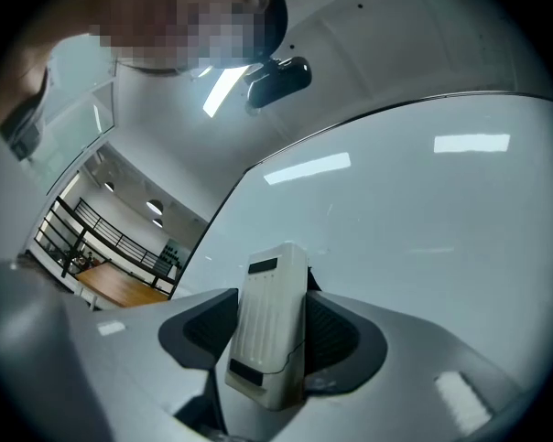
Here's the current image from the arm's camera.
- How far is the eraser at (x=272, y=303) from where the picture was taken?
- 0.08 metres
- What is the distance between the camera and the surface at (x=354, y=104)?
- 1.13 metres
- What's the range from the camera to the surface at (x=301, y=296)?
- 0.09 metres
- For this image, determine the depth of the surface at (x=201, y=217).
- 2.25 metres
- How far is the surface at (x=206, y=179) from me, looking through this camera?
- 2.30 metres
